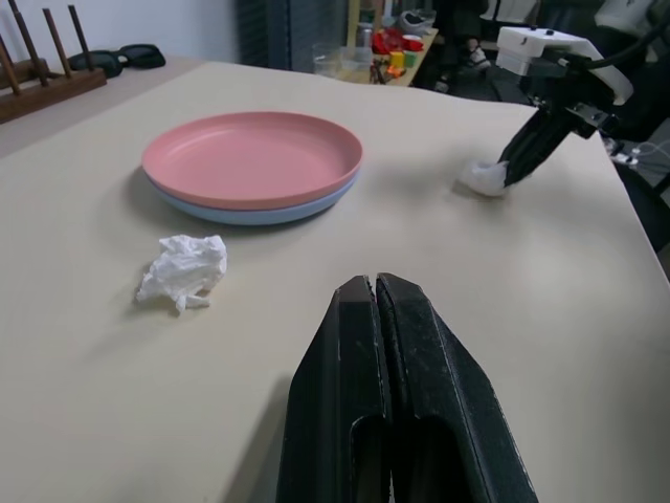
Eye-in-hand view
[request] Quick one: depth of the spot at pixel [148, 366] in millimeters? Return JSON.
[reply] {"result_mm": 224}
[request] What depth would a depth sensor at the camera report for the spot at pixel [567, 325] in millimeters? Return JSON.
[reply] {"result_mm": 265}
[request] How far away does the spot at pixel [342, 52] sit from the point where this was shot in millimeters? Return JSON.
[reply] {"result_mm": 1279}
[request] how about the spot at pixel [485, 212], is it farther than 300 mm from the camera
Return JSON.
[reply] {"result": true}
